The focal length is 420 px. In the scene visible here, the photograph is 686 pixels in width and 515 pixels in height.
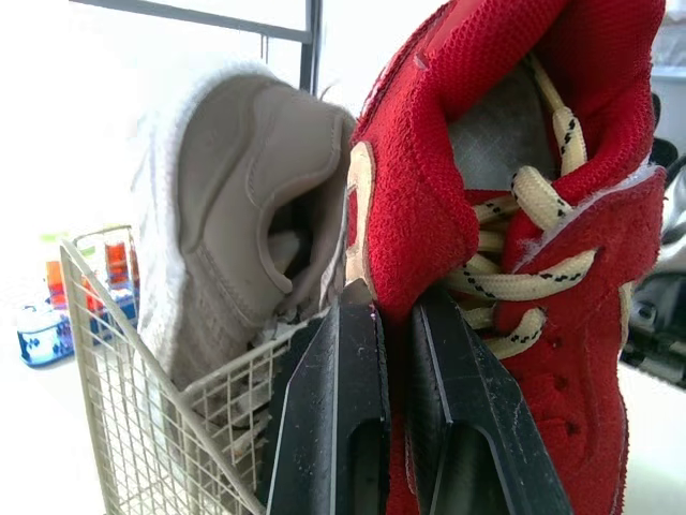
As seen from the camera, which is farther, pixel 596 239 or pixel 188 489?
pixel 188 489

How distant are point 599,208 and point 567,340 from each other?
1.23 inches

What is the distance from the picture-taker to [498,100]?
90 mm

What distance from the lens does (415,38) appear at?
0.086 metres

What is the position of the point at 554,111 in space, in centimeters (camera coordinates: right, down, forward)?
(4.3, -3.1, 8.7)

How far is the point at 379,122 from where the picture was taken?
8.7cm

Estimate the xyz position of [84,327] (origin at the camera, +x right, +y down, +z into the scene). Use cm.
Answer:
(-13.3, 3.5, 21.2)

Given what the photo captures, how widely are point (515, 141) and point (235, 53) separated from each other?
0.496 feet

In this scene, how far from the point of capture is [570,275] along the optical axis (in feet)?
0.264

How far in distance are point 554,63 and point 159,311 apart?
184 mm

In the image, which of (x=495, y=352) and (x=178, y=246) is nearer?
(x=495, y=352)

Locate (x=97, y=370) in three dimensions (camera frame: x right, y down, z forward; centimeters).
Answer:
(-13.5, 6.1, 22.6)

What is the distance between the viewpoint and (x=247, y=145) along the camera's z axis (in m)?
0.174

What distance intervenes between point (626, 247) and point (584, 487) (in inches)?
2.53

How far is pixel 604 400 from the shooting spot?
100mm

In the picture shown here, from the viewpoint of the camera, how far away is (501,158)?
3.65 inches

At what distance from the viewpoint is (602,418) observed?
102 mm

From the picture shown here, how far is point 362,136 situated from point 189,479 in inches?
7.99

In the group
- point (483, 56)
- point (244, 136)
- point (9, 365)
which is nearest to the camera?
point (483, 56)

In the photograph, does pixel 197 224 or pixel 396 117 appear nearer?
pixel 396 117

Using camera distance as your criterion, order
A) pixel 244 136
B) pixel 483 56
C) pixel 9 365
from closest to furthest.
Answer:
pixel 483 56 < pixel 244 136 < pixel 9 365

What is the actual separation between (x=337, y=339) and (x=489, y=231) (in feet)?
0.136

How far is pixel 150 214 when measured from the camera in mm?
190
